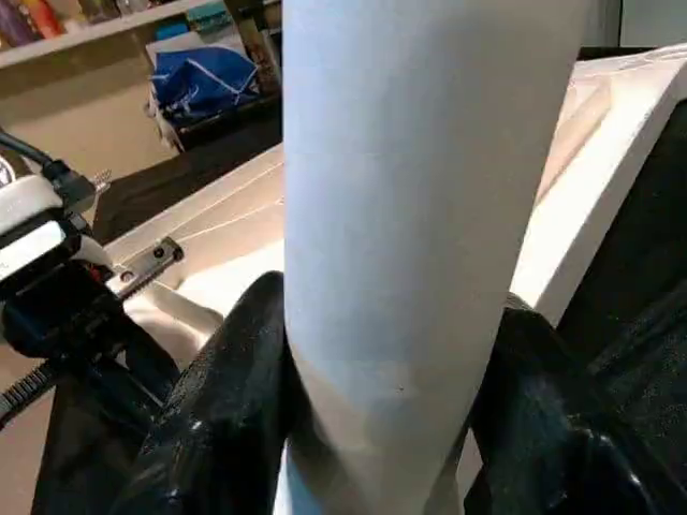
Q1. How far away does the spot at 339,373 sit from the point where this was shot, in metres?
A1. Estimated at 0.065 metres.

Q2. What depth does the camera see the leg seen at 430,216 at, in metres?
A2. The depth is 0.051 metres.

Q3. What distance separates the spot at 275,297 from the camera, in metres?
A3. The spot at 275,297 sits about 0.081 metres away.

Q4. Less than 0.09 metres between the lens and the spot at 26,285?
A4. No

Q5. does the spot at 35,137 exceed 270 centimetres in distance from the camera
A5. No

